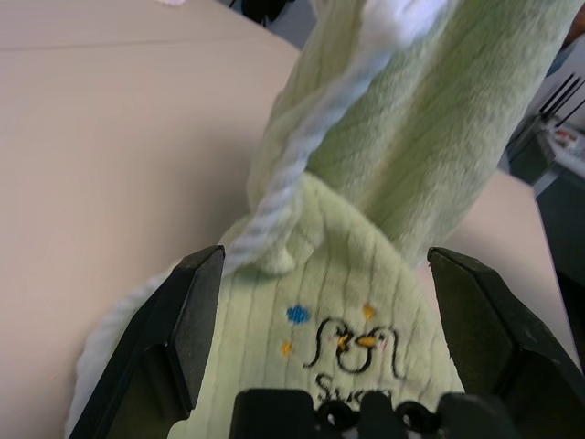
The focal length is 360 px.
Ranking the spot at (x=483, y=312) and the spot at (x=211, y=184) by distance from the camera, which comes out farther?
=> The spot at (x=211, y=184) is further away.
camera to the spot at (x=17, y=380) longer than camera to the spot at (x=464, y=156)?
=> No.
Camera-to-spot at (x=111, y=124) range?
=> The depth is 31.8 cm.
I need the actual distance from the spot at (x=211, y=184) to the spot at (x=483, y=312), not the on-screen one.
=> Estimated: 26.1 cm.
